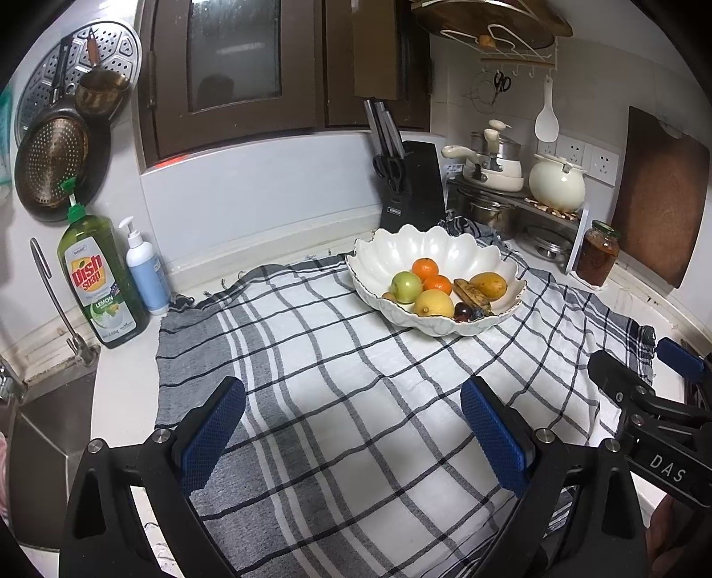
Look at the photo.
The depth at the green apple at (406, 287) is 397 mm.
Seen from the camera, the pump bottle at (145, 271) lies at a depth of 367 mm.
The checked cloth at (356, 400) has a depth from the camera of 293 mm.
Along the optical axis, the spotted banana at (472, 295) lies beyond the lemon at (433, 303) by 64 mm.
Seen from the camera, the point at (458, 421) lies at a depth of 263 mm.
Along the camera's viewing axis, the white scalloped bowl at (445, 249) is 510 mm out.
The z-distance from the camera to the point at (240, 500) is 192 mm.
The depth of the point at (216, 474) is 211 mm.
